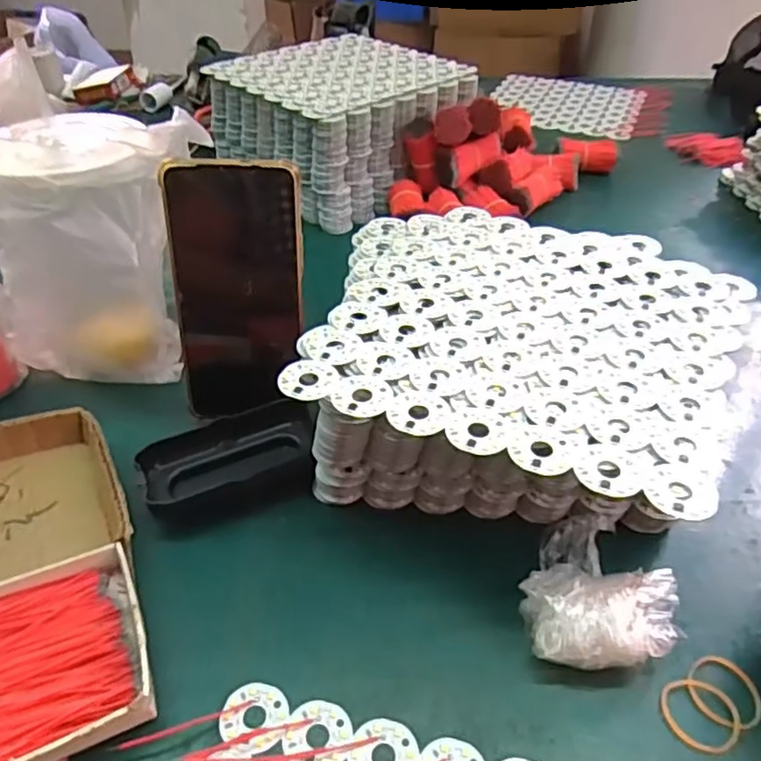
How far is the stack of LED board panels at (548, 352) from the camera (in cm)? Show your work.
Endpoints: (278, 376), (733, 424)
True span ≈ 29.1 cm
Apparent span = √((733 − 278)² + (424 − 376)²) = 458 px
Focal length ≈ 660 px
Depth = focal length × true span ÷ apparent span = 660 × 29.1 ÷ 458 = 41.9 cm
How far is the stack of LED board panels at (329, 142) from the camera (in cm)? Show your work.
Endpoints: (202, 71), (477, 71)
True span ≈ 30.9 cm
Apparent span = 477 − 202 = 275 px
Depth = focal length × true span ÷ apparent span = 660 × 30.9 ÷ 275 = 74.2 cm
